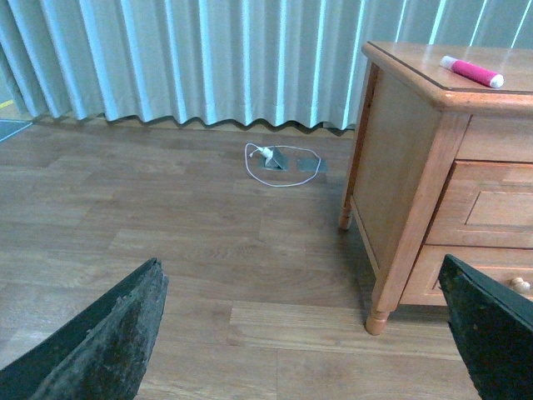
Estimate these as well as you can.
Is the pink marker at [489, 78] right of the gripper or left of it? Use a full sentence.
The lateral correction needed for the pink marker at [489, 78] is to the right.

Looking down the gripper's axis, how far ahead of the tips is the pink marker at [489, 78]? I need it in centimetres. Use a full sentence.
Measured along the approach axis, the fingertips are short of the pink marker at [489, 78] by 34.4 centimetres.

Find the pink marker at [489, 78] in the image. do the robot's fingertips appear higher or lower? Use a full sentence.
In the image, the robot's fingertips appear lower than the pink marker at [489, 78].

